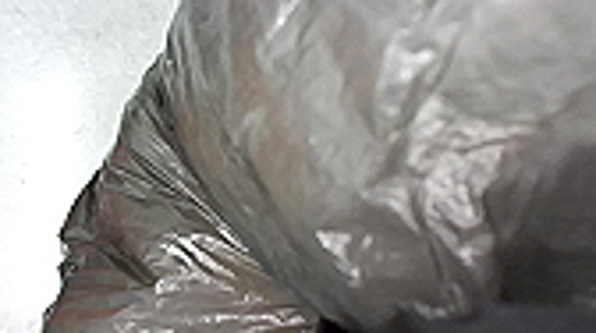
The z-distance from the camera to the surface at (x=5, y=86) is 21 in.
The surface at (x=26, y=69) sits 21 in from the camera.
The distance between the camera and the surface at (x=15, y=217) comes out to 21 in.
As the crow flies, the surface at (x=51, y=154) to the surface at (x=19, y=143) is 2 in.
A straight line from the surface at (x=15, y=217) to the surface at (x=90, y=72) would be 11 in long.
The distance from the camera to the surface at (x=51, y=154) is 22 in.
